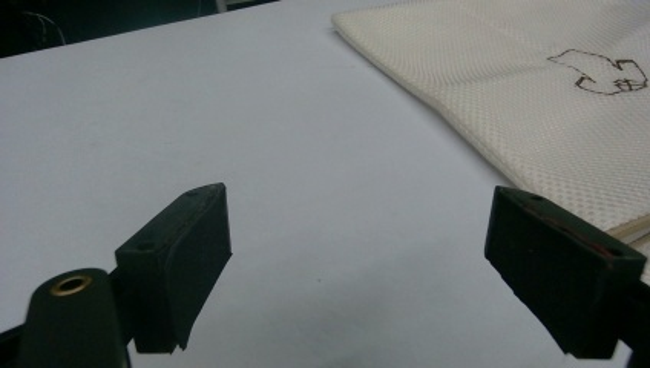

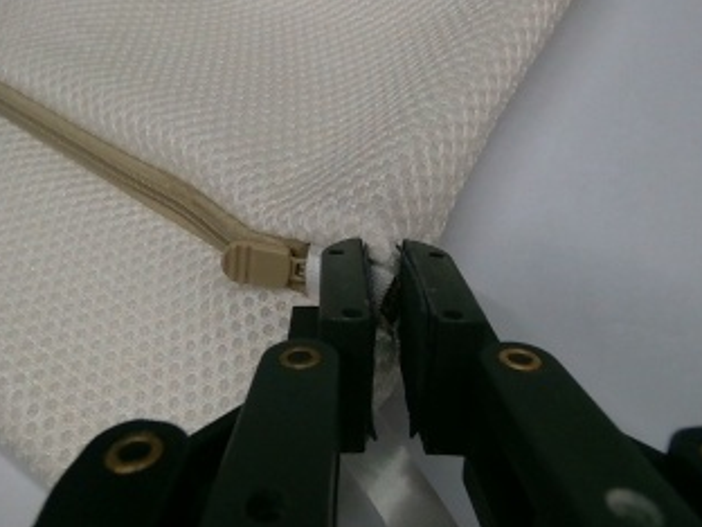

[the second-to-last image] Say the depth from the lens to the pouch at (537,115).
Roughly 241 mm from the viewpoint.

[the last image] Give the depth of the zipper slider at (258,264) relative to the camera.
102 mm.

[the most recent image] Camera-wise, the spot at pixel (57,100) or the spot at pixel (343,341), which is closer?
The spot at pixel (343,341) is closer to the camera.

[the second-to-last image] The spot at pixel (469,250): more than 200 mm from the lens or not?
no

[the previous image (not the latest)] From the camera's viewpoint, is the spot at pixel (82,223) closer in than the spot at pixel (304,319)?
no

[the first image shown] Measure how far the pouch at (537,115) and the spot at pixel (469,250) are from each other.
Around 134 mm, point to point.

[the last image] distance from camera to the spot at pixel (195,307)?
Close to 111 mm.

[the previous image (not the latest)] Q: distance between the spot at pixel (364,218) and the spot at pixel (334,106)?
It's about 104 mm.

